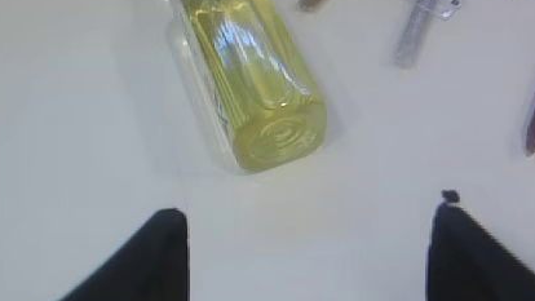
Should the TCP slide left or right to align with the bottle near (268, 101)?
left

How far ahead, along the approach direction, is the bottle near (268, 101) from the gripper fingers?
23.9 centimeters

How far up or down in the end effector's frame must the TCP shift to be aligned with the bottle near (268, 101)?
down 6.9 centimeters

